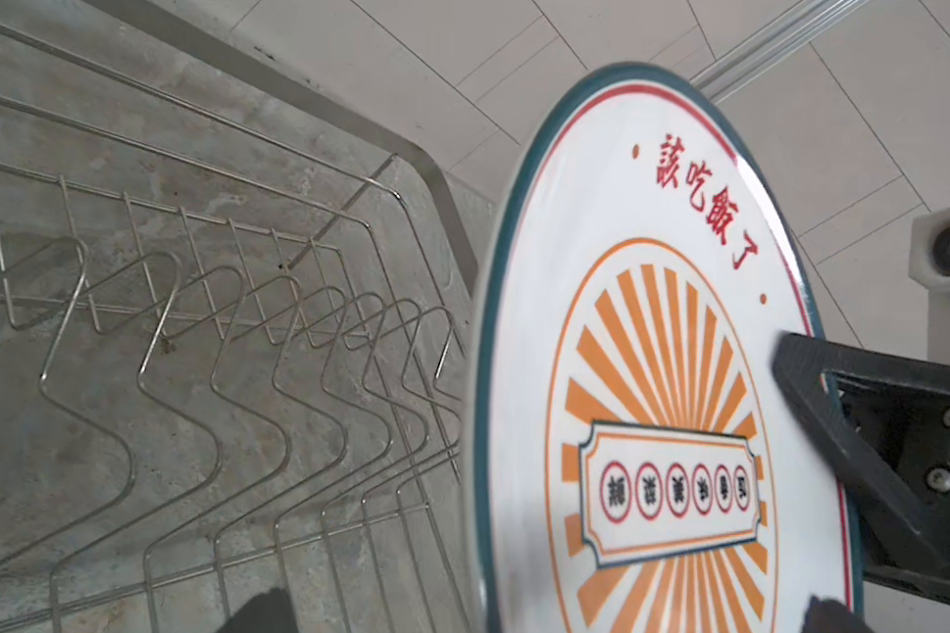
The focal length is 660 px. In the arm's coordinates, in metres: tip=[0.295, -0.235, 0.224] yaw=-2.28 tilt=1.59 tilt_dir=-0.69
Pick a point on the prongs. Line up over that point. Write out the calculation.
Prongs: pixel (157, 341)
Where the gripper would land: (517, 631)
Error right in the image ≈ -0.042 m
Error up in the image ≈ 0.196 m
Image right, in the arm's axes = (cos(yaw), sin(yaw)) = (cos(-2.28), sin(-2.28)) = (-0.651, -0.759)
Image up, in the arm's axes = (-sin(yaw), cos(yaw)) = (0.759, -0.651)
Move = error right × image right + error up × image up = -0.042 × (-0.651, -0.759) + 0.196 × (0.759, -0.651) = (0.176, -0.096) m
New position = tip + move = (0.295, -0.235) + (0.176, -0.096) = (0.471, -0.331) m
Distance to move = √(0.176² + (-0.096)²) = 0.200 m
Lined up before the move (within 0.02 m)? 0.200 ≥ 0.02, so no
